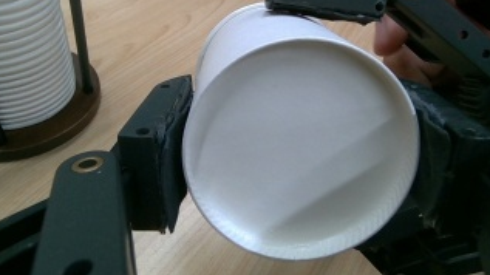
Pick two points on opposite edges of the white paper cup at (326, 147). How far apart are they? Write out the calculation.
Actual span ≈ 5.6 cm
Edges: (190, 109), (413, 172)
Span in pixels = sqrt((413 - 190)^2 + (172 - 109)^2) = 232 px
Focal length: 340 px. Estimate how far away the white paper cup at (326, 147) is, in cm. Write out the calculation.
Depth = focal length * actual span / span in pixels = 340 * 5.6 / 232 = 8.2 cm
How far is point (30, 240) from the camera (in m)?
0.065
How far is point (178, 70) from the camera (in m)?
0.305
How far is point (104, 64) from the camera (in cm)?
29.0
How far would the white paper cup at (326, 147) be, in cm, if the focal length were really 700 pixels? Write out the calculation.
Depth = focal length * actual span / span in pixels = 700 * 5.6 / 232 = 16.9 cm
